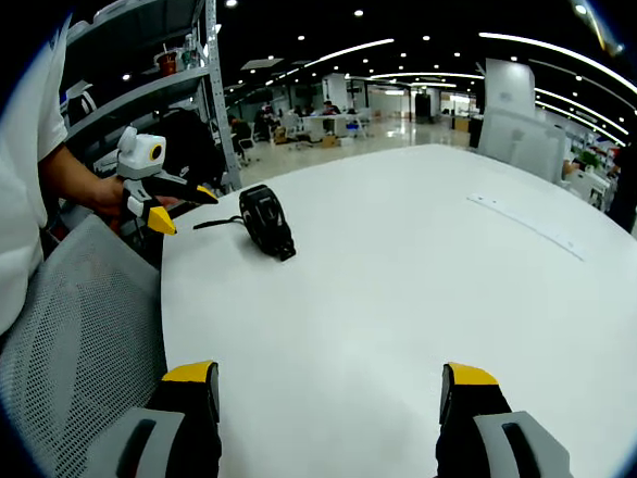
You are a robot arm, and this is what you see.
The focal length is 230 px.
Does the surface at (389,413) appear closer to the camera than the surface at (349,74) in this picture? Answer yes or no. Yes.
Does the surface at (360,176) appear closer to the camera than the surface at (284,103) in this picture? Answer yes or no. Yes.
Does the surface at (158,368) appear closer to the camera than the surface at (164,317) in this picture? Answer yes or no. Yes.
In this picture, how far from the camera is the surface at (369,213) (inches)? 15.1 inches.
Estimate the real-world distance between the surface at (158,368) and the surface at (389,413). Report lengths in inches. 10.1 inches.
Could you tell me how far apart the surface at (164,317) and the surface at (349,74) really are (inches)? 265.0 inches.
